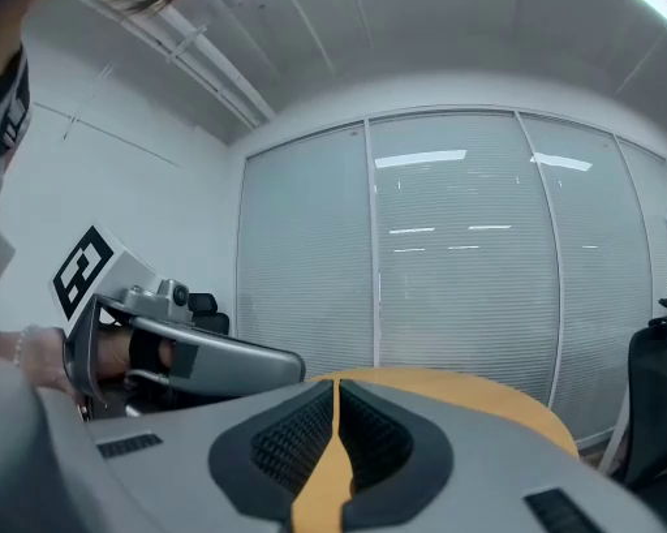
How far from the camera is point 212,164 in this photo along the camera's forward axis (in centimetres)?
154.3

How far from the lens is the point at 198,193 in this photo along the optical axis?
1.419m

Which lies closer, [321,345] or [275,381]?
[275,381]

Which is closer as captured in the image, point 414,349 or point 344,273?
point 414,349

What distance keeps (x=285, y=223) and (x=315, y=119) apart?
89.5 cm

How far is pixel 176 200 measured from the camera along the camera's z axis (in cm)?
124.6

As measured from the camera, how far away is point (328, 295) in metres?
1.194

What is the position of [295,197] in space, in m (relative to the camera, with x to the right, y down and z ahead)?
(-0.273, -0.495, 1.361)

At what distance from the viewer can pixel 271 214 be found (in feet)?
4.642

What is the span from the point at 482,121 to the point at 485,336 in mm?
1366

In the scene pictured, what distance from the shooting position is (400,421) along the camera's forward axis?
0.059 m

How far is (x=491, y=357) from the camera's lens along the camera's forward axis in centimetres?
82.6

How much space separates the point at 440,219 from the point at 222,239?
1.640 metres

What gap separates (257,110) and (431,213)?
1.746 metres

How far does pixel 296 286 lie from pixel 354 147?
3.361 feet

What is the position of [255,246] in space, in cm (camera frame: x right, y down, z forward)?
(-58.4, -15.2, 143.0)

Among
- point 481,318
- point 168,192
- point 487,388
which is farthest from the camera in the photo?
point 168,192

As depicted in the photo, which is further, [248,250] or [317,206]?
[248,250]

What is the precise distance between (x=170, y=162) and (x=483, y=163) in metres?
2.178

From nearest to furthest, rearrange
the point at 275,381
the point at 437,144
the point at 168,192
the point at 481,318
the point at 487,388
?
1. the point at 275,381
2. the point at 487,388
3. the point at 481,318
4. the point at 437,144
5. the point at 168,192

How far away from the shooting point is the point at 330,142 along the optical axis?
1324 mm

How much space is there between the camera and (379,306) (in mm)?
1080

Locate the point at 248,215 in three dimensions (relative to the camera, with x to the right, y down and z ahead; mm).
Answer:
(-683, -414, 1496)
